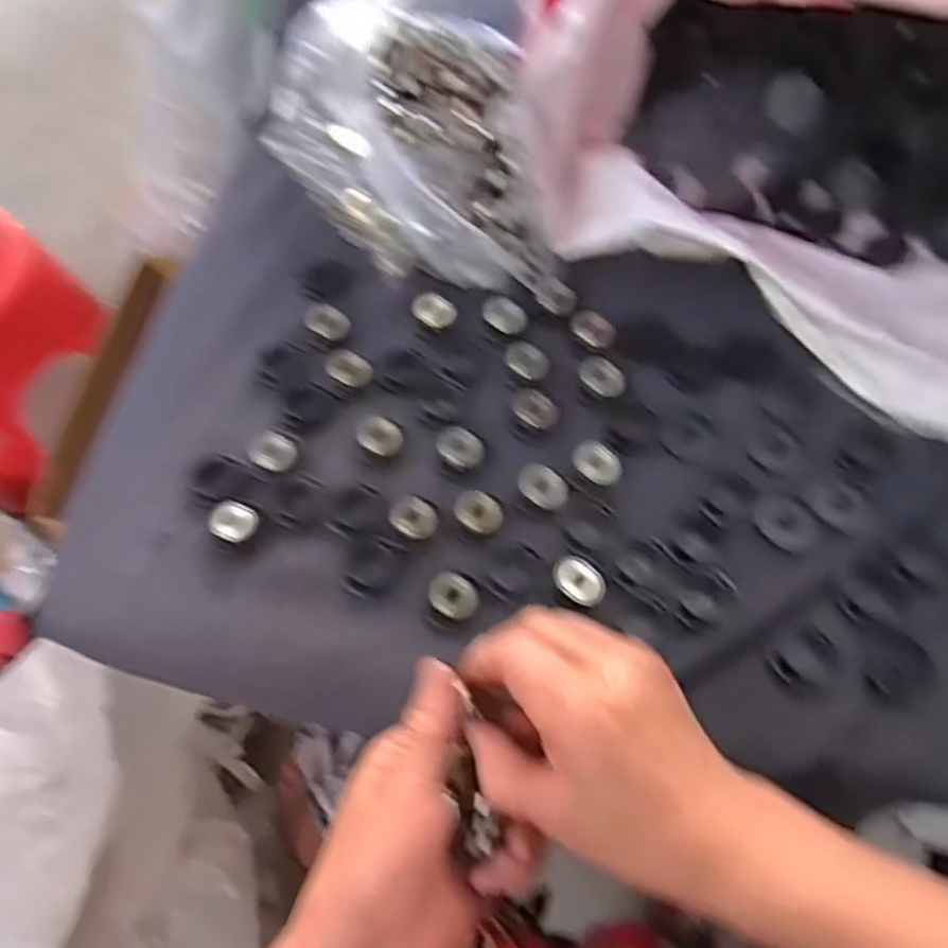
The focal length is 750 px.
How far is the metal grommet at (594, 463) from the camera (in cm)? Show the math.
Endpoints: (575, 448), (618, 479)
Actual size ~ 3.0 cm
Apparent size = sqrt((618 - 575)**2 + (479 - 448)**2) = 53 px
Distance from the camera = focal length * actual size / apparent size = 750 * 3.0 / 53 = 42.5 cm
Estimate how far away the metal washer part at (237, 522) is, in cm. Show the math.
Endpoints: (210, 512), (255, 533)
Actual size ~ 2.8 cm
Apparent size = sqrt((255 - 210)**2 + (533 - 512)**2) = 50 px
Distance from the camera = focal length * actual size / apparent size = 750 * 2.8 / 50 = 42.0 cm
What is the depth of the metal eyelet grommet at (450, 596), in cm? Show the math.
Endpoints: (427, 597), (478, 597)
Actual size ~ 2.7 cm
Apparent size = 478 - 427 = 51 px
Distance from the camera = focal length * actual size / apparent size = 750 * 2.7 / 51 = 39.7 cm
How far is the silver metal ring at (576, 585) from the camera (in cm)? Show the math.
Endpoints: (555, 564), (602, 599)
Actual size ~ 3.1 cm
Apparent size = sqrt((602 - 555)**2 + (599 - 564)**2) = 59 px
Distance from the camera = focal length * actual size / apparent size = 750 * 3.1 / 59 = 39.4 cm
